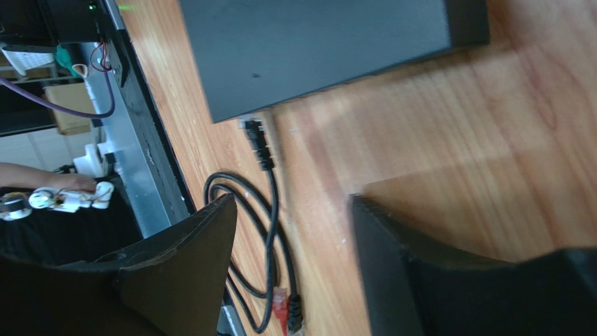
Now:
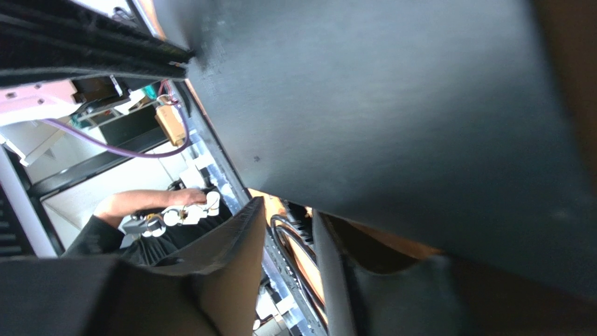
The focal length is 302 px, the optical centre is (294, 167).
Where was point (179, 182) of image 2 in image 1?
[70, 166]
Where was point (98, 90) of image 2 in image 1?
[22, 27]
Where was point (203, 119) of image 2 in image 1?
[140, 88]
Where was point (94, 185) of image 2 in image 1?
out of view
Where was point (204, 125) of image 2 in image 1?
[140, 95]
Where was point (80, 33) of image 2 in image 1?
out of view
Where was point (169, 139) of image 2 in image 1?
[55, 125]
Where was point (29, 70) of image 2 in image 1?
moved
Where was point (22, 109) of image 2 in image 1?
out of view
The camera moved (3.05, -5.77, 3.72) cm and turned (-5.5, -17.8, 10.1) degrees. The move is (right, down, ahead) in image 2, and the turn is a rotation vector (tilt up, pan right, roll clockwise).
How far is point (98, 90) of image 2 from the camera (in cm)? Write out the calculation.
Same point in image 1: (22, 27)
Lens distortion: small
With the camera's turn undone = (22, 27) rotated by (5.5, 17.8, -10.1) degrees = (134, 58)
Parallax in x = 134 - 98 = 36 px
Pixels from centre = 134 - 294 = -160 px
Depth = (focal length * move right - pixels from centre * move ahead) / parallax = (302 * 3.05 - (-160) * 3.72) / 36 = (921.1 - (-595.2)) / 36 = 1516.3 / 36 = 42.1 cm
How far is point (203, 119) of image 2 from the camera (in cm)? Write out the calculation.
Same point in image 1: (140, 88)
Lens distortion: small
With the camera's turn undone = (140, 88) rotated by (5.5, 17.8, -10.1) degrees = (230, 85)
Parallax in y = 85 - 119 = -34 px
Pixels from centre = 85 - 167 = -82 px
Depth = (focal length * move down - pixels from centre * move ahead) / parallax = (302 * (-5.77) - (-82) * 3.72) / (-34) = (-1742.54 - (-305.04)) / (-34) = -1437.5 / (-34) = 42.3 cm
